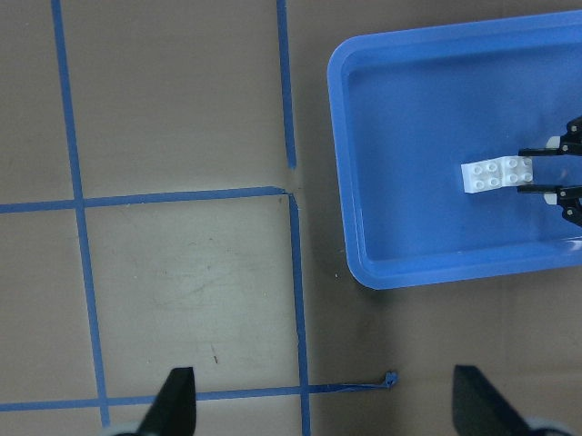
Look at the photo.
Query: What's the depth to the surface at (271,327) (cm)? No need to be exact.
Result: 50 centimeters.
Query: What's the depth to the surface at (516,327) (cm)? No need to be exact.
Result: 50 centimeters.
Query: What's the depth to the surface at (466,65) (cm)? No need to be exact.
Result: 46 centimeters.
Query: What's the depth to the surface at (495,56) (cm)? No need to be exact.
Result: 46 centimeters.
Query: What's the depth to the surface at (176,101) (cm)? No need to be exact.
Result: 46 centimeters.
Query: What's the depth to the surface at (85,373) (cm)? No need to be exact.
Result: 50 centimeters.
